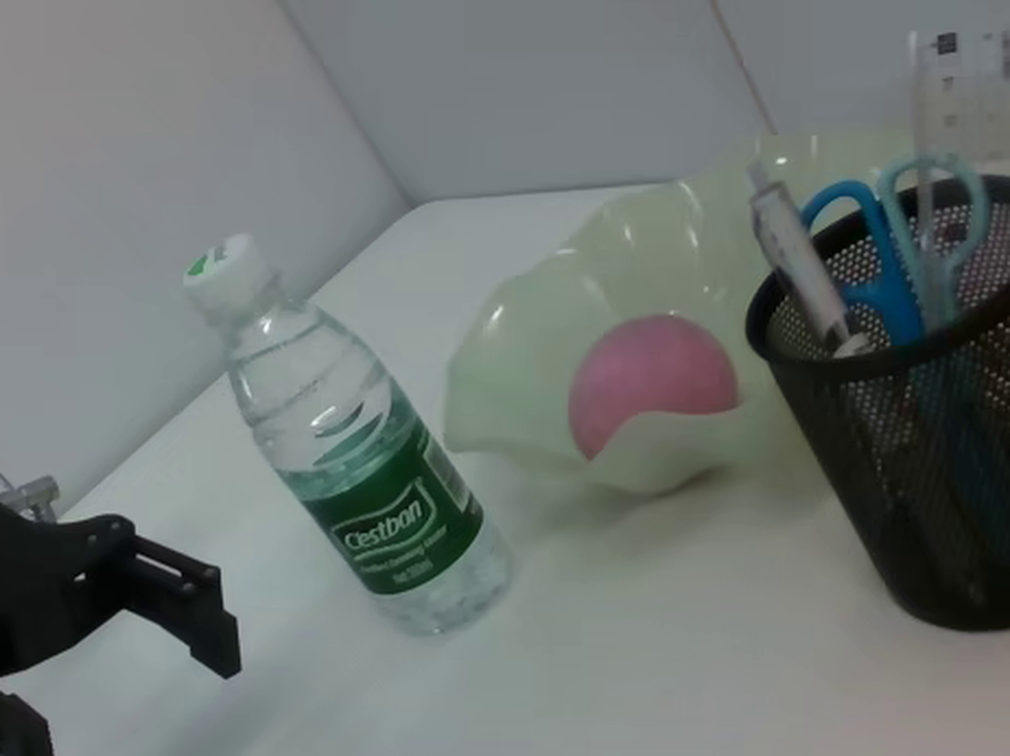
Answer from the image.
Would you say the pen holder or the bottle is farther from the camera? Answer: the bottle
For my lab report, what is the width of the bottle, in mm? No need to be exact. Answer: 58 millimeters
What's the end-to-end length of the bottle, in mm? No need to be exact. Answer: 180 millimeters
How far are the pen holder at (914, 427) and the bottle at (335, 427) from each other, in mm? No need to be exact. Answer: 214 millimeters
